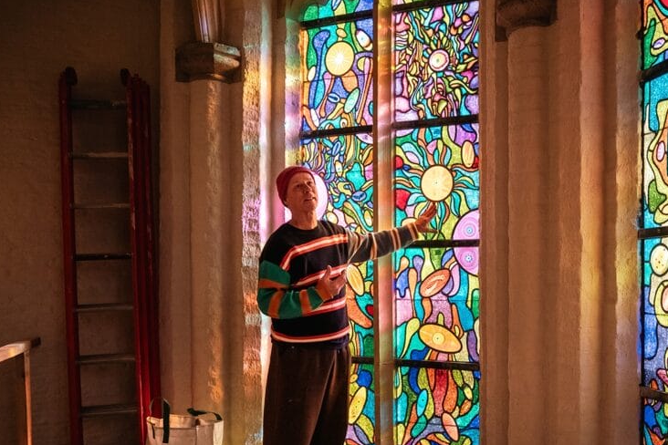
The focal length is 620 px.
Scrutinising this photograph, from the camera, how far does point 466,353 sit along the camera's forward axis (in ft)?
12.1

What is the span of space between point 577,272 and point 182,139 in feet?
8.97

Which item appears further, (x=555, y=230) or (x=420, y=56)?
(x=420, y=56)

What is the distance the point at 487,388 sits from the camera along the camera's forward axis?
11.0 ft

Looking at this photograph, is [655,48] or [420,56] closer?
[655,48]

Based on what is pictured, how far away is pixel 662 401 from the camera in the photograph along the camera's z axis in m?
2.64

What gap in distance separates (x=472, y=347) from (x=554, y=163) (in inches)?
48.9

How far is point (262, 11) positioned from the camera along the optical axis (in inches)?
175

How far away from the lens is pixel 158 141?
451 centimetres

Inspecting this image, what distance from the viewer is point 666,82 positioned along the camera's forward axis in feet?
8.99

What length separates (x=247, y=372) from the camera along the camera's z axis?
13.7ft

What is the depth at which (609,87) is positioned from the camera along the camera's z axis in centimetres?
296

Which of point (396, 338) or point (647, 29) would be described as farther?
point (396, 338)

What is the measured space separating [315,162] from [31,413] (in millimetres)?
2519

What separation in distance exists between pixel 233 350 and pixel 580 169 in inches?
99.8

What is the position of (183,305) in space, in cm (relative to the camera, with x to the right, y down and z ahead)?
(-97, 56, 426)

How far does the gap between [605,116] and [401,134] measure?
139 centimetres

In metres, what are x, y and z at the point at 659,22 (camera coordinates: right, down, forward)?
(1.53, -0.94, 2.81)

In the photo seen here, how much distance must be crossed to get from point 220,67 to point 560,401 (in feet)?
9.74

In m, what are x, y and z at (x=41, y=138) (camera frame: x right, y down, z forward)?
(-1.92, -0.54, 4.52)

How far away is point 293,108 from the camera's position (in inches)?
176
